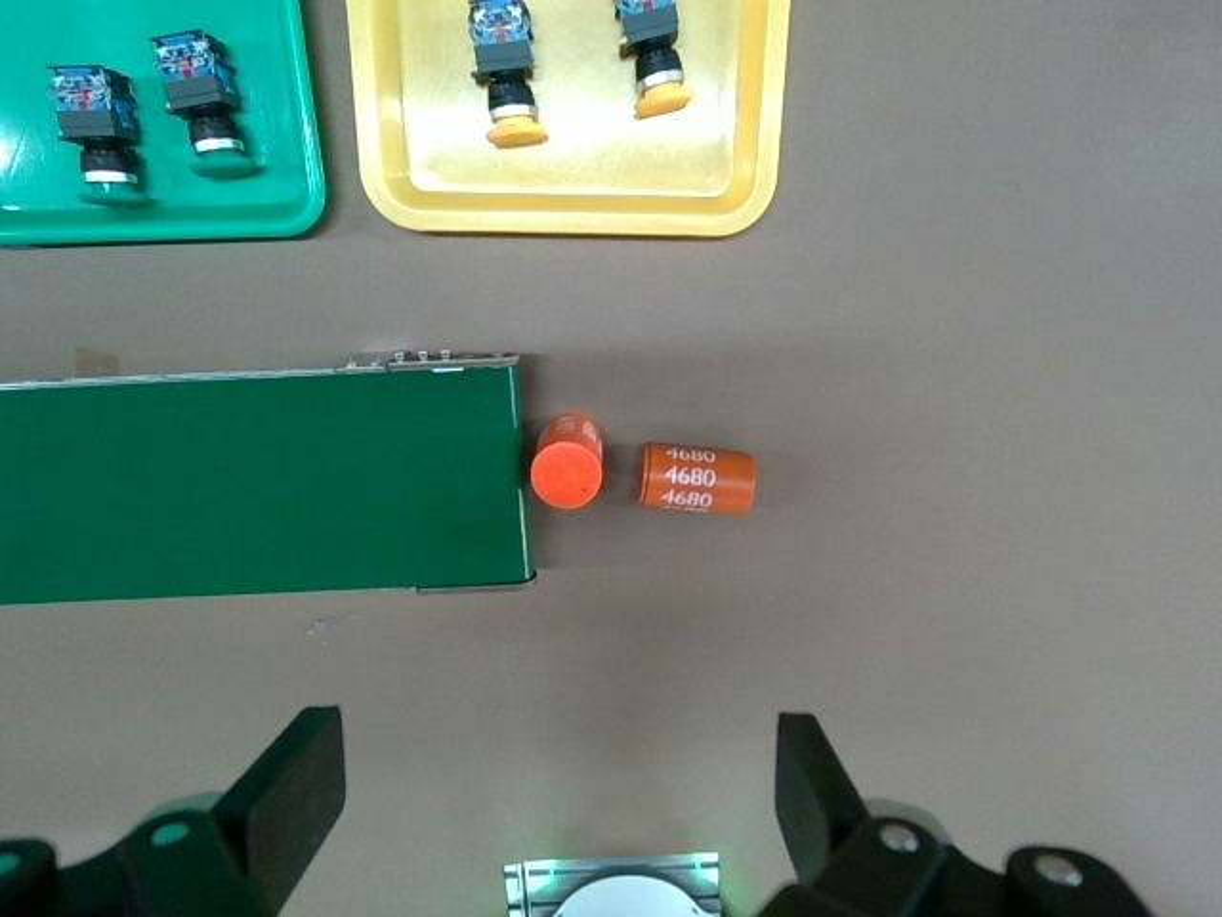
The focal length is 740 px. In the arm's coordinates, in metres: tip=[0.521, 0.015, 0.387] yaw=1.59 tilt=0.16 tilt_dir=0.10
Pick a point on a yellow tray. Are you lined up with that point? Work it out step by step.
Yellow tray: at (694, 170)
Going straight down, the gripper lands at: (587, 397)
Offset right in the picture ≈ 0.075 m
Offset up in the picture ≈ 0.155 m
Picture right, in the arm's axes = (cos(yaw), sin(yaw)) = (cos(1.59), sin(1.59)) = (-0.019, 1.000)
Picture up, in the arm's axes = (-sin(yaw), cos(yaw)) = (-1.000, -0.019)
Move = offset right · picture right + offset up · picture up = 0.075 · (-0.019, 1.000) + 0.155 · (-1.000, -0.019) = (-0.156, 0.072) m
New position = tip + move = (0.521, 0.015) + (-0.156, 0.072) = (0.365, 0.087) m
Distance to move = √((-0.156)² + 0.072²) = 0.172 m
Lined up (within 0.02 m)? 0.172 ≥ 0.02, so no
